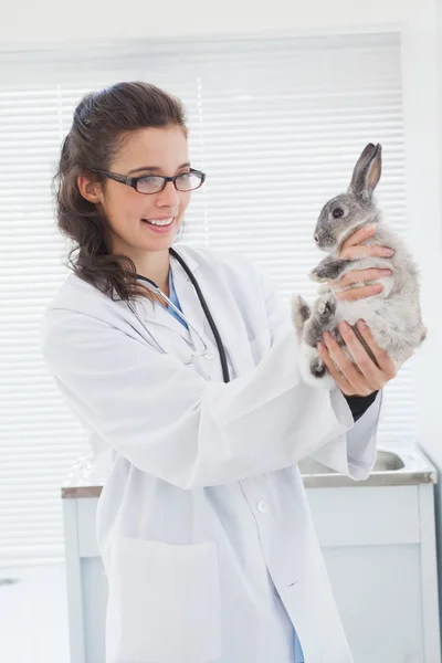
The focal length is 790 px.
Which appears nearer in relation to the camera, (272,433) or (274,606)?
(272,433)

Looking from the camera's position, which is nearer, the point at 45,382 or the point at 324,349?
the point at 324,349

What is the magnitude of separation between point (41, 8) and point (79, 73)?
1.30 feet

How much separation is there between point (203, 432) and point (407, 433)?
2.06 meters

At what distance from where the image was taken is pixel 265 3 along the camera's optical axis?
106 inches

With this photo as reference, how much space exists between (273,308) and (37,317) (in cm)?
167

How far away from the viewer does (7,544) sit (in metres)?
3.23

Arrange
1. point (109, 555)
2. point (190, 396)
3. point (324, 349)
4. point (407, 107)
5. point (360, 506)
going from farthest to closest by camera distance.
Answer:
1. point (407, 107)
2. point (360, 506)
3. point (109, 555)
4. point (190, 396)
5. point (324, 349)

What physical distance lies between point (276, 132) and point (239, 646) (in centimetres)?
213

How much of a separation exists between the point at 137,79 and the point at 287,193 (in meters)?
0.73

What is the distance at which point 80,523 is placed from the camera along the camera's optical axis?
8.12 ft

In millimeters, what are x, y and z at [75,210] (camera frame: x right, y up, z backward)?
(-294, 245, -1600)

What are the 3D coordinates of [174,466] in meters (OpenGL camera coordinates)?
(-0.08, -0.23, -1.33)

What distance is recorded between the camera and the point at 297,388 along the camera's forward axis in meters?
1.17

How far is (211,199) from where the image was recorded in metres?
3.12

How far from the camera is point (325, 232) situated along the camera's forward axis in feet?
3.74

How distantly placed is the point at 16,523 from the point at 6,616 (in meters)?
0.39

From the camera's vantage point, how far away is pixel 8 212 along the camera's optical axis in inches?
124

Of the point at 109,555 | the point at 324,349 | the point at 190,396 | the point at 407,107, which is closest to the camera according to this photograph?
the point at 324,349

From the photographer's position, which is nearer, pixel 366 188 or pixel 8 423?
pixel 366 188

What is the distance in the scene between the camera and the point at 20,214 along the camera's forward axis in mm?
3143

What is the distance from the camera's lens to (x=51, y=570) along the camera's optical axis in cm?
321

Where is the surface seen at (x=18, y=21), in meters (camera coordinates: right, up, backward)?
(-0.69, 1.06, -2.70)
